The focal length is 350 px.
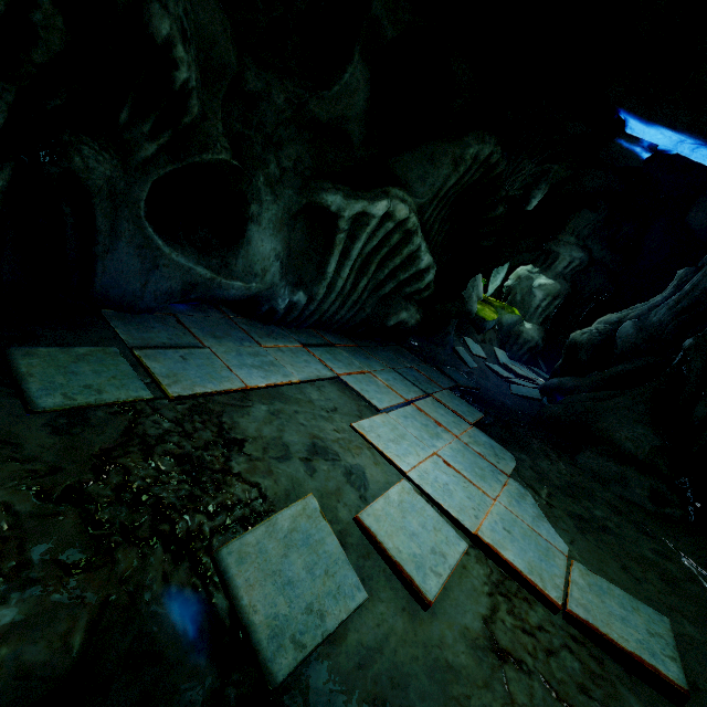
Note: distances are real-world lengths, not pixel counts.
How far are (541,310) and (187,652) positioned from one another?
1490cm

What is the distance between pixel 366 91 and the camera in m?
4.86

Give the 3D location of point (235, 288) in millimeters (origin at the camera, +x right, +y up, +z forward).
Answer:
(-1461, 803, 4391)

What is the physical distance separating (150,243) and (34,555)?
302 centimetres

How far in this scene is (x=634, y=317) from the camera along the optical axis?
934 cm

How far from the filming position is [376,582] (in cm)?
255

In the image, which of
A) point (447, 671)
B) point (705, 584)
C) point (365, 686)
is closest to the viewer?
point (365, 686)

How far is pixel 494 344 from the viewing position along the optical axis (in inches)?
509

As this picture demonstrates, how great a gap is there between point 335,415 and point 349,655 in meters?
2.19

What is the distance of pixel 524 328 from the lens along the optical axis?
1354 centimetres

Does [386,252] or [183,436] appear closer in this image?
[183,436]

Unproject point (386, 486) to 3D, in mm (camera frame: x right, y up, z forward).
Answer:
(309, -1261, 3348)

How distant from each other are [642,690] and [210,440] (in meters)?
3.65

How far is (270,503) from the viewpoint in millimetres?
2596

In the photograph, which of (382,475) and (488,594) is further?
(382,475)

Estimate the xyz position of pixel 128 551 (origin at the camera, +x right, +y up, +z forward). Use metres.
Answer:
(-1.19, -1.05, 1.88)

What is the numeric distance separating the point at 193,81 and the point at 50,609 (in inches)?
154

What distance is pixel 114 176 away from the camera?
3.19 metres

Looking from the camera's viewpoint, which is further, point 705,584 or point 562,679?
point 705,584

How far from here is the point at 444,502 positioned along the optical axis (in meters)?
3.46

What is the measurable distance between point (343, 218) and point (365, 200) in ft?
1.22

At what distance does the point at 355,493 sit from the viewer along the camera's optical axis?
3088 millimetres

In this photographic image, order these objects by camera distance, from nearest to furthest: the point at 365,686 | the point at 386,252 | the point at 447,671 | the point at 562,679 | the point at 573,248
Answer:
1. the point at 365,686
2. the point at 447,671
3. the point at 562,679
4. the point at 386,252
5. the point at 573,248
